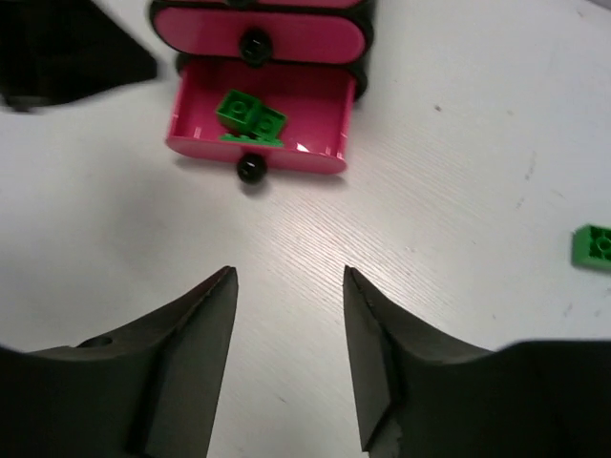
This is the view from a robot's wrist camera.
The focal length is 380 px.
In a 1x2 grid whose cells are indexed by decreasing x, which cell contains the green lego at 590,239, column 1 or column 0?

column 0

If I'm facing the camera, should I look to my right or left of the black knob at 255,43 to find the green lego at 590,239?

left

